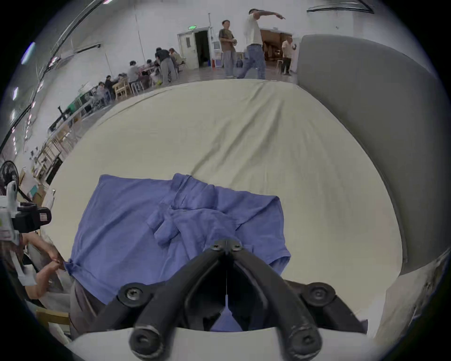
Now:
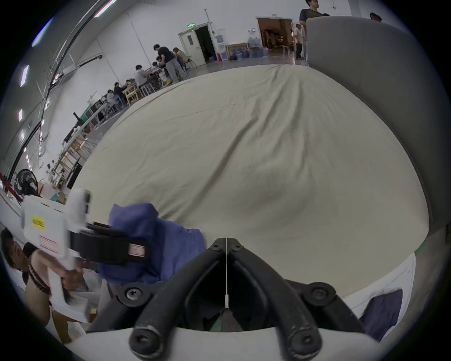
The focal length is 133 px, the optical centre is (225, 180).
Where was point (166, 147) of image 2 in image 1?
[127, 169]
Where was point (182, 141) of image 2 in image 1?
[142, 165]
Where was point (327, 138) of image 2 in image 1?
[292, 178]
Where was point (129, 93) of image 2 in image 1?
[119, 89]
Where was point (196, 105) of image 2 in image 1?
[167, 121]
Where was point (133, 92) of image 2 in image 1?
[123, 87]
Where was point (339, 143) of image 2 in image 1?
[305, 184]
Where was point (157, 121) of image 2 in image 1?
[128, 134]
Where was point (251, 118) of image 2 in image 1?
[213, 147]
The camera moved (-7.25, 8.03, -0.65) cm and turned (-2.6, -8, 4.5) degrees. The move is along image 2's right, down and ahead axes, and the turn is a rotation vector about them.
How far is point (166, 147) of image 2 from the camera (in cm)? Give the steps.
Same point in image 1: (127, 169)
Lens distortion: too large to triangulate
Depth by eye ≈ 40.9 cm
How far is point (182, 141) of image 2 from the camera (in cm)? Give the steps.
Same point in image 1: (142, 165)
Lens distortion: too large to triangulate
Depth by eye ≈ 40.3 cm
